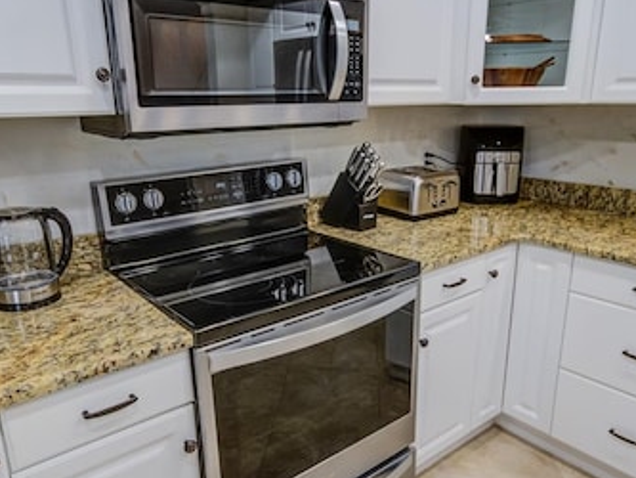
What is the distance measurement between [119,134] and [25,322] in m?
0.48

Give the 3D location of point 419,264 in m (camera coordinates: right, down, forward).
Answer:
(0.29, 0.08, 1.53)

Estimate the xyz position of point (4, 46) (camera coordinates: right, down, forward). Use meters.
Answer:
(-0.64, -0.39, 1.09)

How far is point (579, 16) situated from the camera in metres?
1.86

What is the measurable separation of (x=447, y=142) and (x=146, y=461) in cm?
191

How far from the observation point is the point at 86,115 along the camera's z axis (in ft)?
4.28

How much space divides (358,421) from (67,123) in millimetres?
1153

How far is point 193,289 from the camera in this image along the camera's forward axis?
1.36 meters

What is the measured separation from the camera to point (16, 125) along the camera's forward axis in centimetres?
139

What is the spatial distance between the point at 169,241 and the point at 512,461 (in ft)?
5.01

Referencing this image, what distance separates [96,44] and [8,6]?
175 mm

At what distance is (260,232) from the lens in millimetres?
1790

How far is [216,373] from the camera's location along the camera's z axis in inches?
45.5

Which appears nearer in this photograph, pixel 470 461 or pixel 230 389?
pixel 230 389

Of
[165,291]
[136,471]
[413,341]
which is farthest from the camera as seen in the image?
[413,341]

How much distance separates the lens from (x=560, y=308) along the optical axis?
1.85 metres

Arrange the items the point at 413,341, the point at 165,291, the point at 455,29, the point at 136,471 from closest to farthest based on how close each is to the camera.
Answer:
the point at 136,471
the point at 165,291
the point at 413,341
the point at 455,29

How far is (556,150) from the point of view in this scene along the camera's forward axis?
7.67ft

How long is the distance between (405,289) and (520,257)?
0.64 m

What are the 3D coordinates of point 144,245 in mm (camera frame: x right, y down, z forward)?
(-502, 22, 1541)

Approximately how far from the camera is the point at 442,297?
169cm

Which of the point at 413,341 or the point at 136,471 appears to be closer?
the point at 136,471

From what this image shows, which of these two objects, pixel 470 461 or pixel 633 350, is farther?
pixel 470 461
